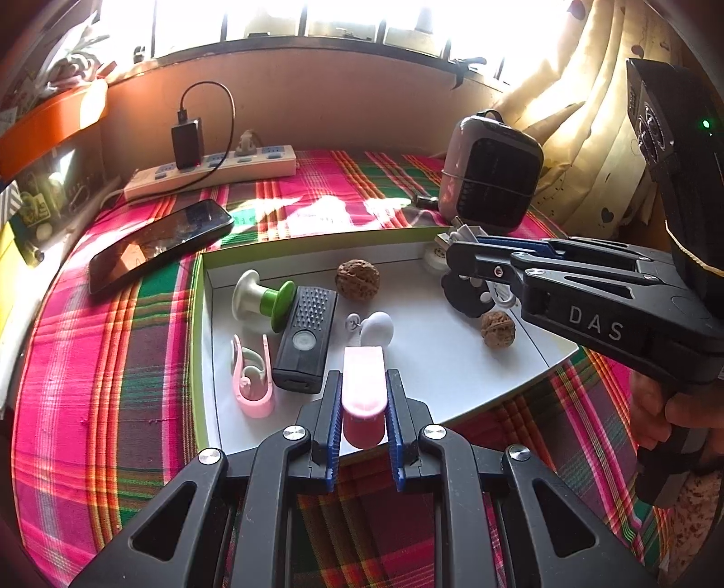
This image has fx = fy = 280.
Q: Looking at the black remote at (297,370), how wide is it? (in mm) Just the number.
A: 26
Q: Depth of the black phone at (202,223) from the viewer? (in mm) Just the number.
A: 231
